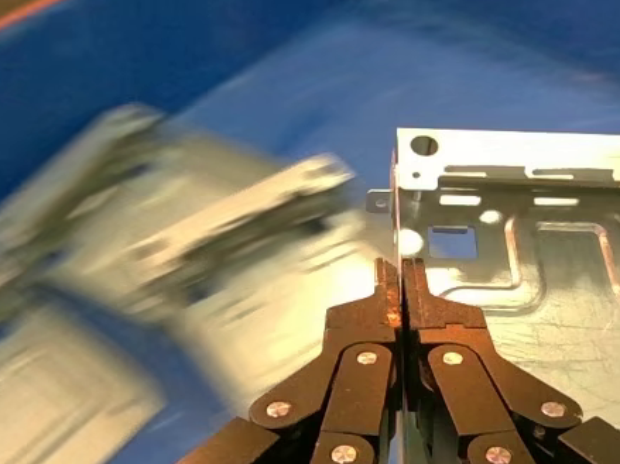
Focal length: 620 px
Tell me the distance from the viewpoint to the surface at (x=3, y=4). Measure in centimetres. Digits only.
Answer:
59.4
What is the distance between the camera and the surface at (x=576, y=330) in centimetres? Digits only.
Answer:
16.8
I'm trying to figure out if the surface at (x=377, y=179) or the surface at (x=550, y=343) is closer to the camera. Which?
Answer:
surface at (x=550, y=343)
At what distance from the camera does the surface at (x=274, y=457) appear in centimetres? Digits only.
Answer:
9.1
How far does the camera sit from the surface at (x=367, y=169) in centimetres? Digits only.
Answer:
31.5
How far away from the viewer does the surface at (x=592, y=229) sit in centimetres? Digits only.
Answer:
18.5
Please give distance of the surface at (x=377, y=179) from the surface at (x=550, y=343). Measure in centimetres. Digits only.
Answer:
15.8
